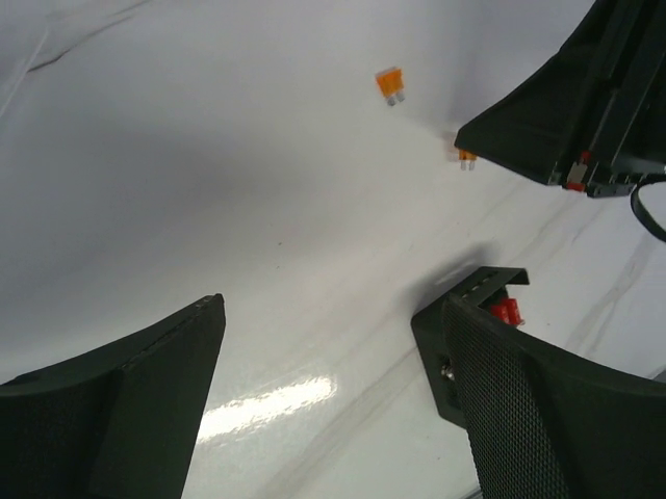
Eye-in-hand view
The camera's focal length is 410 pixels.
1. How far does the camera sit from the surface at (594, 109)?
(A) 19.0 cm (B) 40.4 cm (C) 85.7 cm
(A)
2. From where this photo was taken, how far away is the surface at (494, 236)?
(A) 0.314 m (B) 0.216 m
(A)
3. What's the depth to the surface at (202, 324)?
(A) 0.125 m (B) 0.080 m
(A)
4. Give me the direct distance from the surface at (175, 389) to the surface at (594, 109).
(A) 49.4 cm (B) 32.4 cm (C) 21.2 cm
(C)
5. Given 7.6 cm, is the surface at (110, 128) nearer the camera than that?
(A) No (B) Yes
(A)
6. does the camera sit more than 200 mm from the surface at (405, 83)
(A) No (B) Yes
(B)
